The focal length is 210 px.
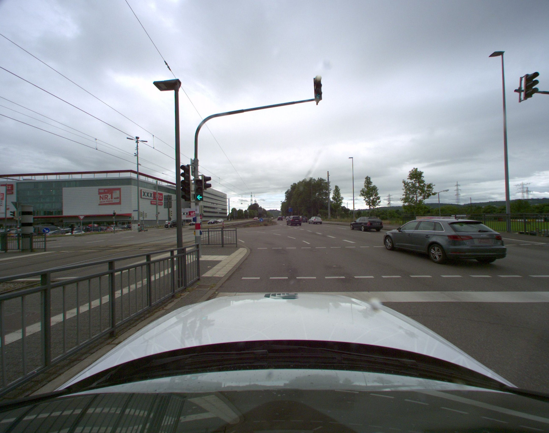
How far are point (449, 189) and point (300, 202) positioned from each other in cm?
4599

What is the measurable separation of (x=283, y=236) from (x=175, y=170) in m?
12.0

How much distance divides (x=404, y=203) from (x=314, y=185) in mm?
42337

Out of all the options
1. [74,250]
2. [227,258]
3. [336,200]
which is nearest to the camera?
[227,258]

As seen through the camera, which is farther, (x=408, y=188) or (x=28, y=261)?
(x=408, y=188)

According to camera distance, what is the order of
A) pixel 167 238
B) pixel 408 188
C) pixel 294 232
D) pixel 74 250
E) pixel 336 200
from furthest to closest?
pixel 336 200 → pixel 408 188 → pixel 294 232 → pixel 167 238 → pixel 74 250

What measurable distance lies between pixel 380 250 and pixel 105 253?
12569 mm

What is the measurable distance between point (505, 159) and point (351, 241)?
40.3ft

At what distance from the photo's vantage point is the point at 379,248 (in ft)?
32.1

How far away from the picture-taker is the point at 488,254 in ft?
18.0

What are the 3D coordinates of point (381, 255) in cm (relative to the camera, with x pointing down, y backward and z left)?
(154, -797, -401)

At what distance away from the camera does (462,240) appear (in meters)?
5.72

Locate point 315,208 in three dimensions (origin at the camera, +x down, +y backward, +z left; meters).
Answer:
(-1.98, -62.31, -11.27)

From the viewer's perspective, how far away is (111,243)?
47.6 ft

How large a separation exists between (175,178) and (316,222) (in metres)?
34.8

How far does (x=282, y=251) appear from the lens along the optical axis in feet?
30.3

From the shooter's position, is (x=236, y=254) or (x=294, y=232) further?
(x=294, y=232)

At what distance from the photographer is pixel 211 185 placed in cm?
798

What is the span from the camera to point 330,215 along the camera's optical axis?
2249 inches

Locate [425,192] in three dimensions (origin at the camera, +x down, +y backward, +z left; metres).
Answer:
(-2.72, -24.34, -17.46)

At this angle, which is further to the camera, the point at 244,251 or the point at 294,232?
the point at 294,232

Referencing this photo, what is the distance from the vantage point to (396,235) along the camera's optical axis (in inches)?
339

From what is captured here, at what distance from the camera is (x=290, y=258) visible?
762 cm
